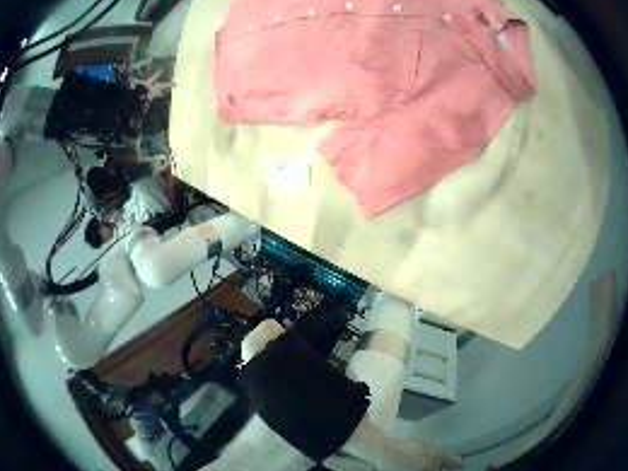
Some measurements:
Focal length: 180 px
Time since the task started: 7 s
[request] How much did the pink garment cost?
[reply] I can't tell its price from the photo.
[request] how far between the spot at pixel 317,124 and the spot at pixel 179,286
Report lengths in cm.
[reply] 188.2 cm
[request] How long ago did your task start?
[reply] 7 seconds ago
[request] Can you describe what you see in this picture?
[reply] A pink garment lies on a pale yellow covered surface, with white robot arms, cables and electronic equipment beside it, all seen through a fisheye lens.
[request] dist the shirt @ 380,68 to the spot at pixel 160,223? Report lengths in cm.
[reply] ~167.3 cm
